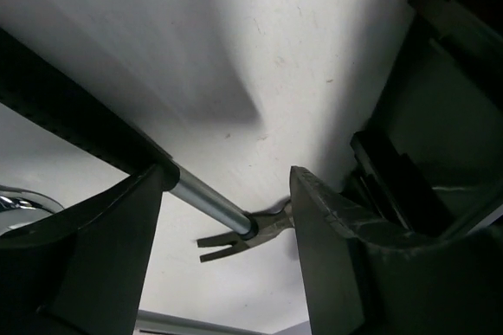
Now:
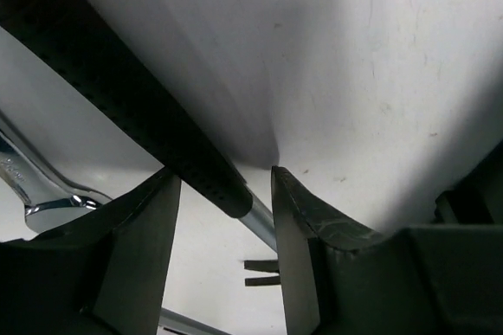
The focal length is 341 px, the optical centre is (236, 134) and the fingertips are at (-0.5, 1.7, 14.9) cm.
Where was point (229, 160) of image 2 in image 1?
[149, 138]
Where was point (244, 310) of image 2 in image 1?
[213, 292]
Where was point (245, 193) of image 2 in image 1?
[171, 167]
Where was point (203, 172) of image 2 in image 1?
[126, 153]
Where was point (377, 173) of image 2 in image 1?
[293, 126]
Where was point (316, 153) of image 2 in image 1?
[231, 115]
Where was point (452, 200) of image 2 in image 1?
[363, 142]
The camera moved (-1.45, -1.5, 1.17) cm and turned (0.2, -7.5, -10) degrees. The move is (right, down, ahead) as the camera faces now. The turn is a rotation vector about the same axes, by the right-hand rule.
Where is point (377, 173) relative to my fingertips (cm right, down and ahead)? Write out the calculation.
Match in image 1: (293, 126)
Lens distortion: small
Without the rotation = (293, 126) rotated by (-0.2, 7.5, 10) degrees = (340, 141)
Disparity in x = 340 - 377 = -37 px
Pixels from centre = 340 - 236 = 104 px
Depth = (focal length × move right - pixels from centre × move ahead) / disparity = (341 × (-1.45) - 104 × 1.17) / (-37) = (-494.45 - 121.68) / (-37) = -616.13 / (-37) = 16.7 cm
Right of the camera = (x - centre x) × depth / focal length = (377 - 236) × 16.7 / 341 = 6.9 cm
Down from the camera = (y - centre y) × depth / focal length = (173 - 134) × 16.7 / 341 = 1.9 cm
Offset = (right, down, depth) - fingertips = (6.9, 1.9, 16.7) - (-0.5, 1.7, 14.9) = (7.4, 0.2, 1.8) cm
Would the fingertips close on that exact spot? no
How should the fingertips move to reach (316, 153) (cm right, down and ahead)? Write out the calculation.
Match in image 1: (231, 115)
Lens distortion: small
Without the rotation = (231, 115) rotated by (-0.2, 7.5, 10) degrees = (279, 119)
Disparity in x = 279 - 316 = -37 px
Pixels from centre = 279 - 236 = 43 px
Depth = (focal length × move right - pixels from centre × move ahead) / disparity = (341 × (-1.45) - 43 × 1.17) / (-37) = (-494.45 - 50.31) / (-37) = -544.76 / (-37) = 14.7 cm
Right of the camera = (x - centre x) × depth / focal length = (316 - 236) × 14.7 / 341 = 3.4 cm
Down from the camera = (y - centre y) × depth / focal length = (153 - 134) × 14.7 / 341 = 0.8 cm
Offset = (right, down, depth) - fingertips = (3.4, 0.8, 14.7) - (-0.5, 1.7, 14.9) = (3.9, -0.9, -0.2) cm
Would the fingertips close on that exact spot? maybe
